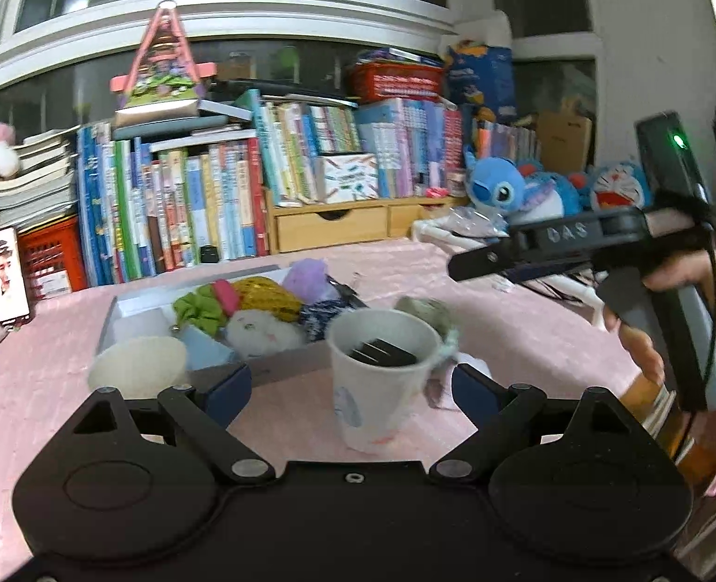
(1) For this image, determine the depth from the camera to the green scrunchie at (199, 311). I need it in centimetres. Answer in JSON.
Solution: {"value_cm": 35.8}
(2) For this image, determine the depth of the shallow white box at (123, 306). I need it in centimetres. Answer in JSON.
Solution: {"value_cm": 40.6}
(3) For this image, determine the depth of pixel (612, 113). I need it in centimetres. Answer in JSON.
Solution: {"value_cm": 56.3}
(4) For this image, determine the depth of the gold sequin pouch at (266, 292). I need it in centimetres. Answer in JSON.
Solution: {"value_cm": 39.0}
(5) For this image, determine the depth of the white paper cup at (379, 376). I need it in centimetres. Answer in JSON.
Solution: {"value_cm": 19.9}
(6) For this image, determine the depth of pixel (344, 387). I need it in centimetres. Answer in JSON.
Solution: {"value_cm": 21.8}
